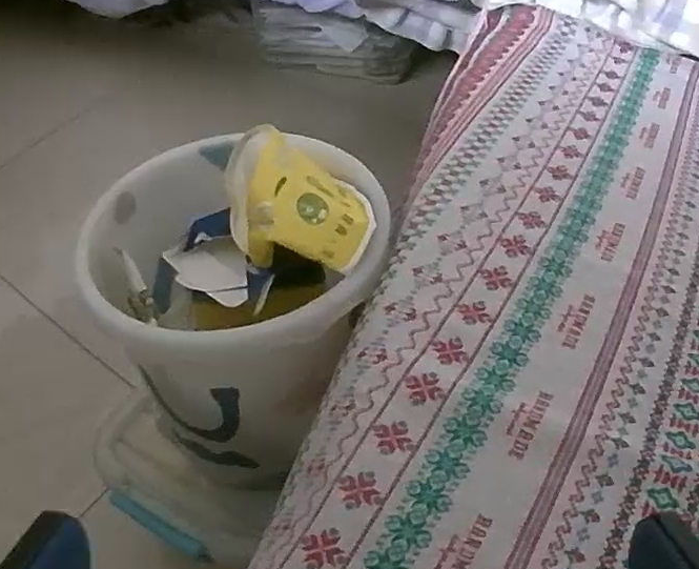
Question: Along the viewing direction, how far away is pixel <461, 369>? Roughly is fine. Spell it out.
Answer: Two hundred eighty-nine millimetres.

Question: Does pixel <76, 323> or pixel <21, 87> sit farther from the camera?
Answer: Pixel <21, 87>.

Question: Pixel <489, 449> nearer to the lens than pixel <595, 44>?
Answer: Yes.

Question: Is it the case that pixel <371, 465> lies farther from the camera than pixel <29, 327>?
Answer: No.

Question: how far is pixel <29, 327> from pixel <461, 369> in real life
Roughly is fine. Spell it out.
Answer: Five hundred ninety-nine millimetres.

Question: What's the distance between pixel <371, 465> and pixel <489, 449>? Roughly is fine. Spell it out.
Answer: Fifty millimetres.

